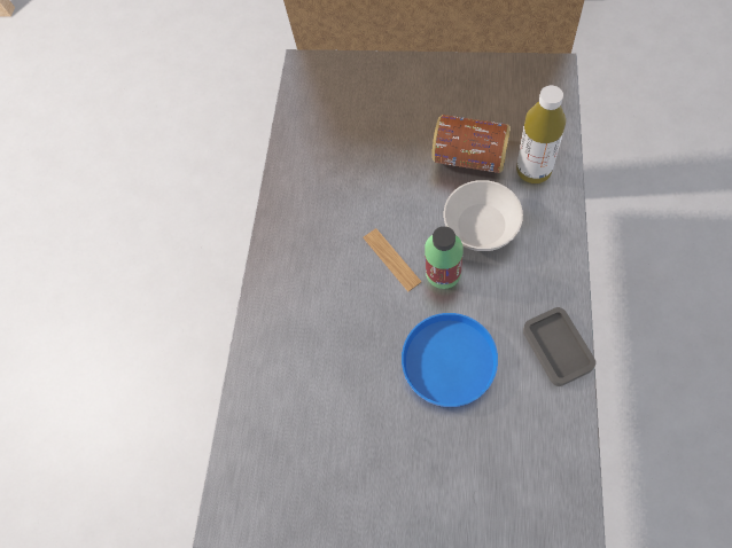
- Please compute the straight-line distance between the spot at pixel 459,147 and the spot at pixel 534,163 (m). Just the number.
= 0.113
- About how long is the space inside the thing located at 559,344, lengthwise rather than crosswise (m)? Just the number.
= 0.084
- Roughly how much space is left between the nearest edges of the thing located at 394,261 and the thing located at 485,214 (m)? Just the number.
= 0.076
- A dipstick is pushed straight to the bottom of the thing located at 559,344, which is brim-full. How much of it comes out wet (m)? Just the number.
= 0.008
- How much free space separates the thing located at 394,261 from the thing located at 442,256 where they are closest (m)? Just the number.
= 0.010
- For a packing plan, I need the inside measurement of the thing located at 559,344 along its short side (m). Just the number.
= 0.050
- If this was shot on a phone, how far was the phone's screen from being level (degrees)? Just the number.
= 25
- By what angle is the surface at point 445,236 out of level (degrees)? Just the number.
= 0
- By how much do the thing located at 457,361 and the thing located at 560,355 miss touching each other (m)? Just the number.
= 0.047
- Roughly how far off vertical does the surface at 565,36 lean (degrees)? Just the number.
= 0
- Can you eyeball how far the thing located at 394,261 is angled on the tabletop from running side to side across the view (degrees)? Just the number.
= 54
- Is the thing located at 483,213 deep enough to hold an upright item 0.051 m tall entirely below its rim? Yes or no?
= No
